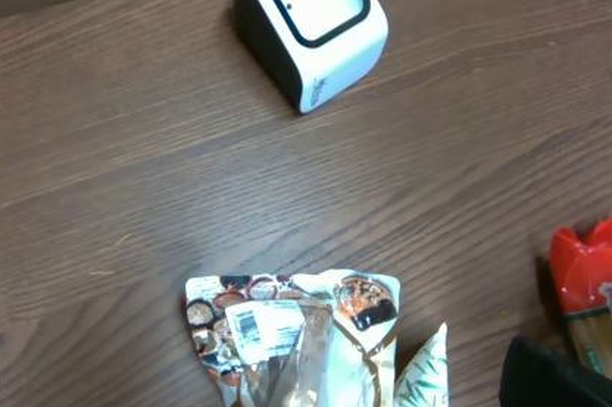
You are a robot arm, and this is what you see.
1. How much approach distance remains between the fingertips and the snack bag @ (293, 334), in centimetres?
17.1 cm or so.
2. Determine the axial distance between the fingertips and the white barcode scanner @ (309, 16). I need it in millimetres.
Estimated 302 mm.
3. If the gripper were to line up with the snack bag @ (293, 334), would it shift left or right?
It's right for the snack bag @ (293, 334).
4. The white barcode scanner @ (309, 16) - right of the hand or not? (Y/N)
Y
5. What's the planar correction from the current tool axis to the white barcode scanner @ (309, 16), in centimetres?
The gripper should go 5.0 cm to the right and 3.5 cm up.
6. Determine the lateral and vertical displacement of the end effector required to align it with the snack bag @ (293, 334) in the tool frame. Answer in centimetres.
The in-plane displacement from the gripper axis to the snack bag @ (293, 334) amounts to 3.4 cm to the right and 14.9 cm down.
